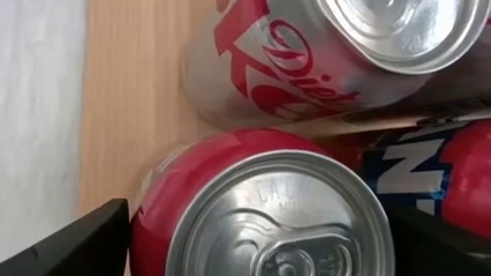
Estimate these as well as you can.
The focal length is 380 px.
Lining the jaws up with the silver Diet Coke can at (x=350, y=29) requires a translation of 24 millimeters to the right and 53 millimeters up.
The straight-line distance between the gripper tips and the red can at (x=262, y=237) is 26 millimeters.
